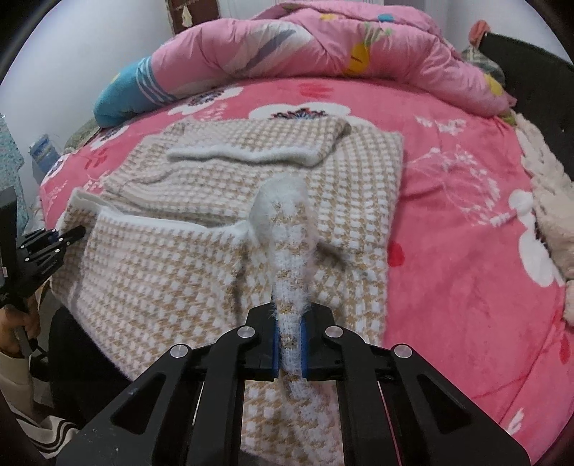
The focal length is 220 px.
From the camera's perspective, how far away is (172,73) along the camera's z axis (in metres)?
0.496

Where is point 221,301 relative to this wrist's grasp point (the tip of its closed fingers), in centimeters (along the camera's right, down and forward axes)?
(-5.6, 1.4, 3.0)

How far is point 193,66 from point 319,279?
2.490 ft

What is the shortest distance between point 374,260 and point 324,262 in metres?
0.038

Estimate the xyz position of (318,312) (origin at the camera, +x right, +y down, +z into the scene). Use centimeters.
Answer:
(1.1, 3.4, 9.2)

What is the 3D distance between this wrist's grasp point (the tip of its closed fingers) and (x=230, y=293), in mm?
58

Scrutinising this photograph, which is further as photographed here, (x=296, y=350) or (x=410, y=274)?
(x=410, y=274)

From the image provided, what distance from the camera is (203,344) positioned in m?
0.140

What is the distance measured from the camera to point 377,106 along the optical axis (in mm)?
392

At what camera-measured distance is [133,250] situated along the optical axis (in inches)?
7.31

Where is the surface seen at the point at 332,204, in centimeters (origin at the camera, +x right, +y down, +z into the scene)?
(3.3, -2.6, 18.3)

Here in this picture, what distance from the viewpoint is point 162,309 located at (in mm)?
159

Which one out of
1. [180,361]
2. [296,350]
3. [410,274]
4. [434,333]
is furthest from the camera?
[410,274]

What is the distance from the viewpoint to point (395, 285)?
0.170 metres

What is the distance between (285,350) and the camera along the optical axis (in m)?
0.087

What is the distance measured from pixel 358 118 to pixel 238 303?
373 millimetres

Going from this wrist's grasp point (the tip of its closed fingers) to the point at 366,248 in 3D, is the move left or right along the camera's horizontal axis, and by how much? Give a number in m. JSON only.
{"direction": "right", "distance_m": 0.055}

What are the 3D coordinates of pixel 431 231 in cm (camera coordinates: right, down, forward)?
(14.5, -0.4, 19.8)

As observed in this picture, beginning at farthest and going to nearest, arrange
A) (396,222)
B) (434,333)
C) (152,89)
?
(152,89) > (396,222) > (434,333)

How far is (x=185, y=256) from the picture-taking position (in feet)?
0.563

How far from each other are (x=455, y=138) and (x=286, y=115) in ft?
1.106

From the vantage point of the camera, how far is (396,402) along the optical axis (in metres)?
0.050

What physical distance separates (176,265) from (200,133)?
0.221 metres

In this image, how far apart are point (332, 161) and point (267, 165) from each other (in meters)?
0.066

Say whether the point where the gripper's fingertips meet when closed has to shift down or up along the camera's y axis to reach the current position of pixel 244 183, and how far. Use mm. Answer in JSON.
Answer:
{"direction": "up", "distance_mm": 86}

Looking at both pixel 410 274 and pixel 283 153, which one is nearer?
pixel 410 274
